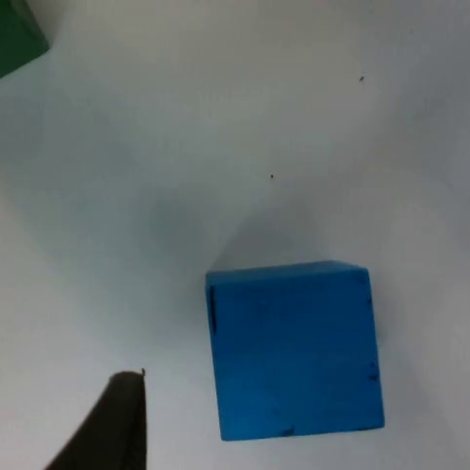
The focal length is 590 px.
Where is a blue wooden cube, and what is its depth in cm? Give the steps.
Pixel: (294, 332)
Edges: (213, 358), (375, 342)
Size in the image = sqrt((375 - 213)^2 + (358 - 342)^2) = 163 px
Real size ≈ 4.8 cm
Distance from the camera = focal length * real size / size in the image = 590 * 4.8 / 163 = 17.4 cm
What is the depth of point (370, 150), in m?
0.23
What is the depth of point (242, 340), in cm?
18.1
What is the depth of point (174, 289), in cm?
23.0
